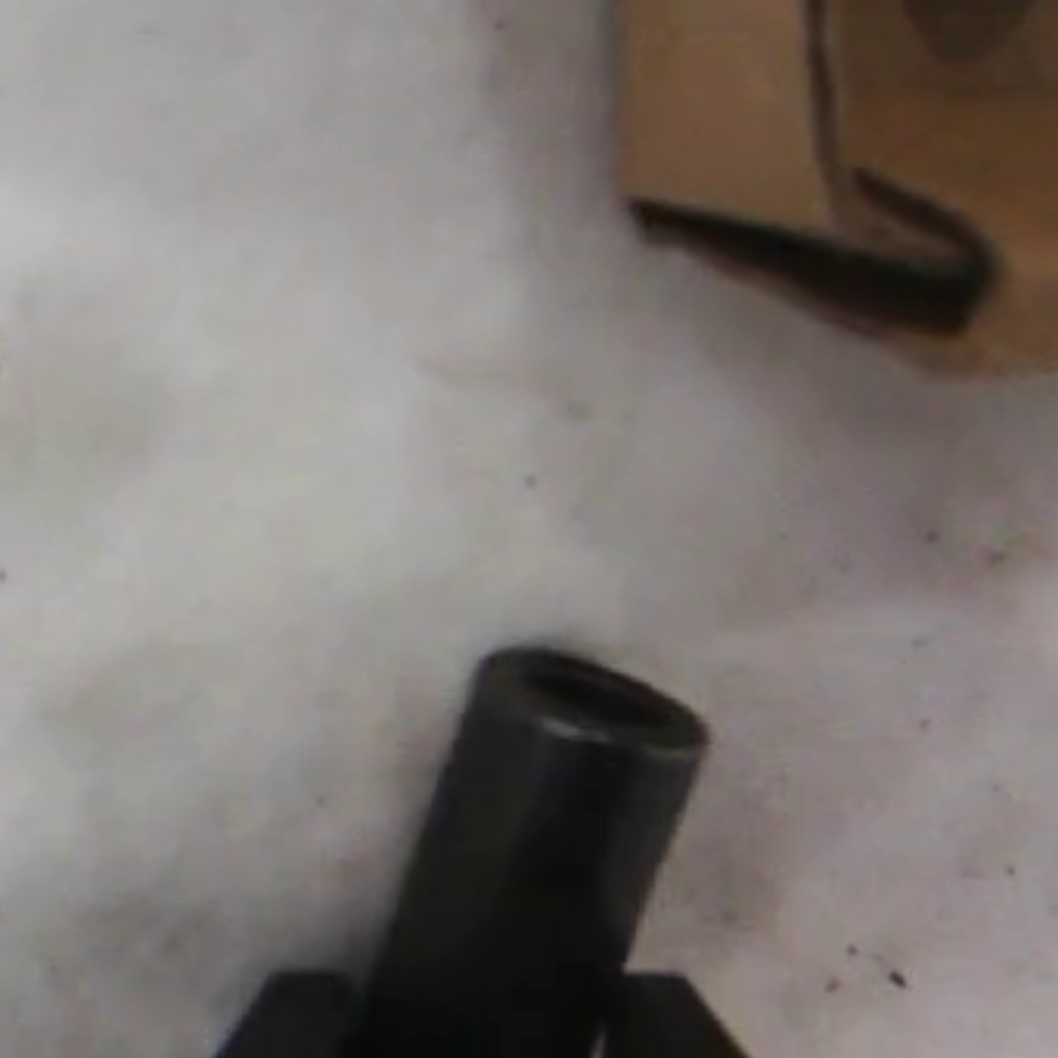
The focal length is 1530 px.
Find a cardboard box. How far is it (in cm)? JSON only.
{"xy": [1013, 190], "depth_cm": 8.5}
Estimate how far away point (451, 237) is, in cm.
10.7
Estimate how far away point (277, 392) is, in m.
0.11
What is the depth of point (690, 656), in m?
0.12
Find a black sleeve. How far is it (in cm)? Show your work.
Pixel: (532, 895)
Edge pixels: (409, 863), (631, 943)
Size in pixels = √((631 − 409)² + (943 − 863)²) = 236 px
Physical size ≈ 1.7 cm
Depth = focal length × physical size ÷ size in pixels = 1530 × 1.7 ÷ 236 = 11.0 cm
